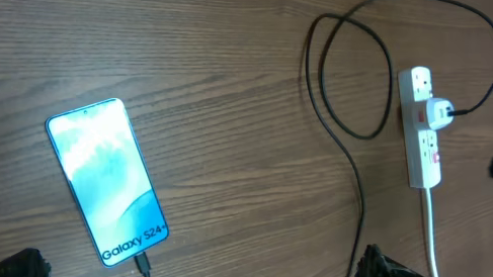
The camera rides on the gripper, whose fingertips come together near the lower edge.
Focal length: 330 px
### Is the phone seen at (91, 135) less than 20 inches from the gripper's fingertips? Write 1 for yes and 0 for no.
1

